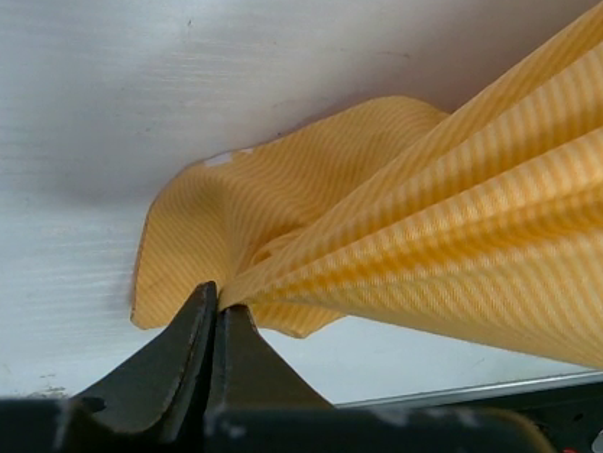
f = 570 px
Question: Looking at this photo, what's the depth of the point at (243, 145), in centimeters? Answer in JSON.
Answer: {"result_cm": 18.7}

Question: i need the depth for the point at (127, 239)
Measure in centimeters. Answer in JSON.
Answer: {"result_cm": 19.0}

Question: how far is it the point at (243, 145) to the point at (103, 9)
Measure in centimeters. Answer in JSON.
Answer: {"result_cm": 6.0}

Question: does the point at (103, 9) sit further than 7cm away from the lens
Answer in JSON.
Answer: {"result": true}

